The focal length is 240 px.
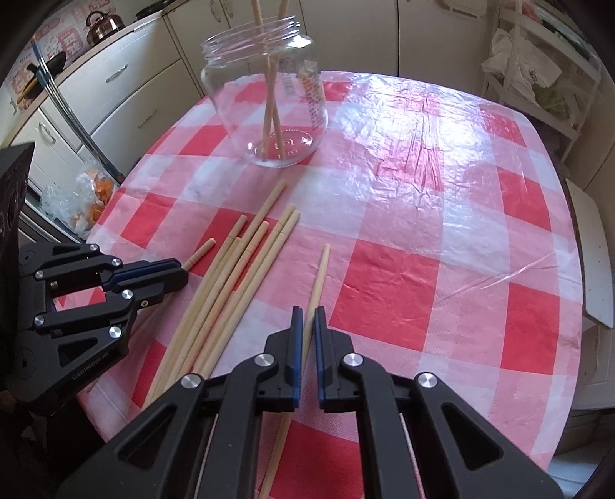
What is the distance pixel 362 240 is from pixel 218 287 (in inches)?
3.79

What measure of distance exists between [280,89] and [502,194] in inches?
7.41

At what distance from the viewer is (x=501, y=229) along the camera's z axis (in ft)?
0.425

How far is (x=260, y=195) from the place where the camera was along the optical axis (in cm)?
17.6

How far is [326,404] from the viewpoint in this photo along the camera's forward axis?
2.61 inches

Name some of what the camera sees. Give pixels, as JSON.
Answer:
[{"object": "kettle", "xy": [102, 23]}, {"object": "white seat", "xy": [592, 261]}, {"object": "clear glass jar", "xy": [268, 107]}]

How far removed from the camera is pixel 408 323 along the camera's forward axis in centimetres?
11.9

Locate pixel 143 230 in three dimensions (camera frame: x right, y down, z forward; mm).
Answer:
(-158, -25, 184)

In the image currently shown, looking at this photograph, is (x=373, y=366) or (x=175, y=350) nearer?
(x=373, y=366)

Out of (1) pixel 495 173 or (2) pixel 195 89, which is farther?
(2) pixel 195 89

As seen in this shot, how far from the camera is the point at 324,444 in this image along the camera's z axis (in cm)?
9.6

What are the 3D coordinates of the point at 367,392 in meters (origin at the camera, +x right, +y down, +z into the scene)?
(0.018, 0.041, 0.062)

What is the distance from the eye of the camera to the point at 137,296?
113 millimetres

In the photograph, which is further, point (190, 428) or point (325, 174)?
point (325, 174)

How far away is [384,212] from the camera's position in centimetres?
15.1

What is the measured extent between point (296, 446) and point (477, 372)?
0.109 metres

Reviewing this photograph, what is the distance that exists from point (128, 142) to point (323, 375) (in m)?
1.287

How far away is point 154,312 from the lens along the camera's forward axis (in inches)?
5.74
